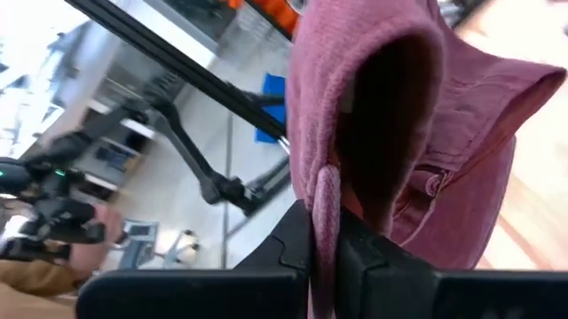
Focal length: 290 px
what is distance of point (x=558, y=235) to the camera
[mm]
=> It's 332 mm away.
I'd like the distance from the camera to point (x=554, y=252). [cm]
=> Estimated at 32.9 cm.
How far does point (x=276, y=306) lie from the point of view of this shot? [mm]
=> About 35 mm.
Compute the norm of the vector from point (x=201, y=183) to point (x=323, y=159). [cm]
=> My estimate is 78.1 cm.
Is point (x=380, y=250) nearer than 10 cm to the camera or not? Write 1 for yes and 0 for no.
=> 1
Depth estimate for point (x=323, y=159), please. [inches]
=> Close to 3.3 in.
